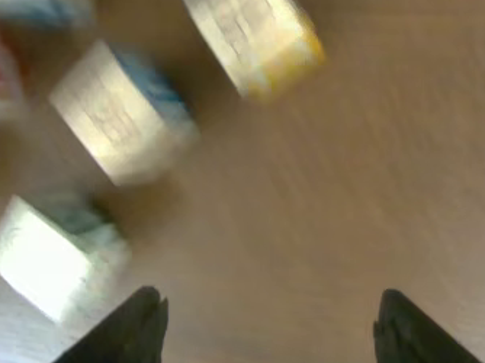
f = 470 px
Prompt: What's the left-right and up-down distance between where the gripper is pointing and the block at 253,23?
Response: Jog 5 mm to the left and 42 mm up.

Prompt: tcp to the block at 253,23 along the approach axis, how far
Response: Approximately 79 mm.

